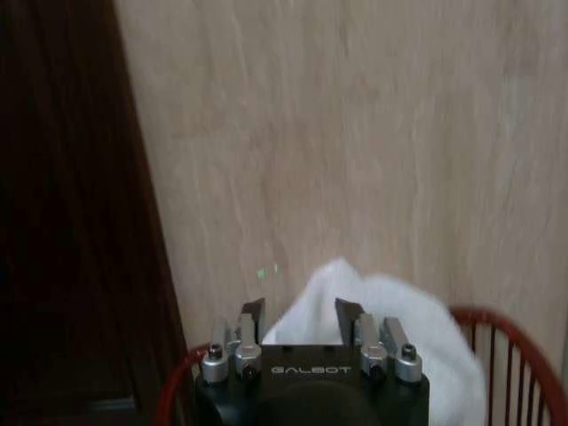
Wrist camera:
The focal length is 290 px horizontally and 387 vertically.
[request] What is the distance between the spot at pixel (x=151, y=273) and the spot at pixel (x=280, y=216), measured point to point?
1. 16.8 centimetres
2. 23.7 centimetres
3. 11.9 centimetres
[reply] 1
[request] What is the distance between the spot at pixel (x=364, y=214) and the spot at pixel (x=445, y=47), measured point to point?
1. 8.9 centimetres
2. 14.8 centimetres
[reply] 2
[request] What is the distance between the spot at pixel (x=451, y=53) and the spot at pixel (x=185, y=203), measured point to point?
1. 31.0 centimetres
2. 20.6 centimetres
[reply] 1
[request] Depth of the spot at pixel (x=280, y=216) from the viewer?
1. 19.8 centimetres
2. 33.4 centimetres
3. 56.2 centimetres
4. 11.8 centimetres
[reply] 2
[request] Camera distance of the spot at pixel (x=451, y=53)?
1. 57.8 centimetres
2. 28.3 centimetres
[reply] 2
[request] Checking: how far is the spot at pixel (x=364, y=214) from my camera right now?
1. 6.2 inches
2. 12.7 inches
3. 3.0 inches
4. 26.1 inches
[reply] 2
